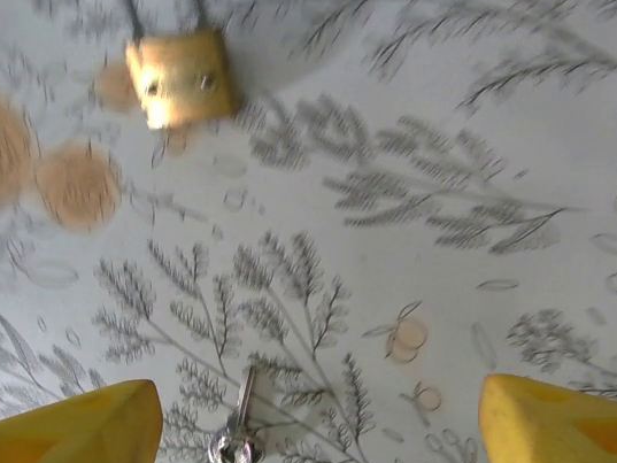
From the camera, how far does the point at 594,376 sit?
12.6 cm

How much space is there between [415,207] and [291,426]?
0.260 ft

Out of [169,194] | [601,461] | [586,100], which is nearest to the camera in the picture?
[601,461]

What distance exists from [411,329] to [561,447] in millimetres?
71

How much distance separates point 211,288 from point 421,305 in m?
0.067

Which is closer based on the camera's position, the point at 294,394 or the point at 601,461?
the point at 601,461

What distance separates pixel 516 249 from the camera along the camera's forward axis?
13.0cm

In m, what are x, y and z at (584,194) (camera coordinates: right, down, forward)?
(0.080, -0.011, 0.127)

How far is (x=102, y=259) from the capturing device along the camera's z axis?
154 millimetres

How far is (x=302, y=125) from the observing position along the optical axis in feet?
0.465

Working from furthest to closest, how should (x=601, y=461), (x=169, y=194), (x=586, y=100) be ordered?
1. (x=169, y=194)
2. (x=586, y=100)
3. (x=601, y=461)

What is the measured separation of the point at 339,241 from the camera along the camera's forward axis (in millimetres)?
140

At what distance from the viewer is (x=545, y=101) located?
0.129 m

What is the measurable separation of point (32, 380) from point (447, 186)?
15.6cm

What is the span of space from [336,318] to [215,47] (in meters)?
0.087

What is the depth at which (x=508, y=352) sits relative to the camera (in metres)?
0.131

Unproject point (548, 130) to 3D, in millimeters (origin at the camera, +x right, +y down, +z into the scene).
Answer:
(70, -29, 129)

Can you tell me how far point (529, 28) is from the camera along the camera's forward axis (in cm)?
13.0

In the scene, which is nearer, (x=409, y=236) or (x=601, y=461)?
(x=601, y=461)

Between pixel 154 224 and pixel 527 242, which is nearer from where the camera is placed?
pixel 527 242

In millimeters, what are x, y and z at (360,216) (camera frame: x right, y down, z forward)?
(16, -5, 138)

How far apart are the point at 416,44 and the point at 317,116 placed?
0.037 meters

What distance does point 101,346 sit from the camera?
6.06 inches
